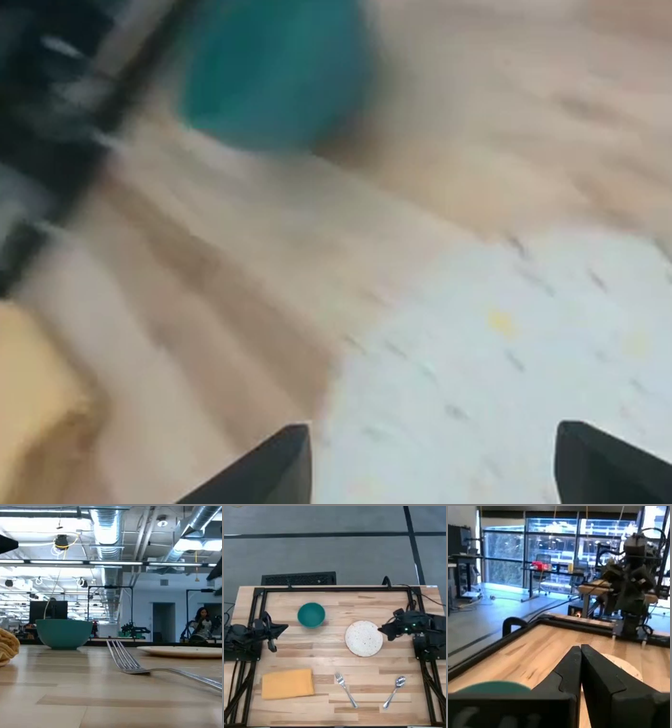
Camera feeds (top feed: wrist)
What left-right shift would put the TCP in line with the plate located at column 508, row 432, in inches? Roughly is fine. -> right 2
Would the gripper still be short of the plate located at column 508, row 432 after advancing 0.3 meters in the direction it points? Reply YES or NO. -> NO
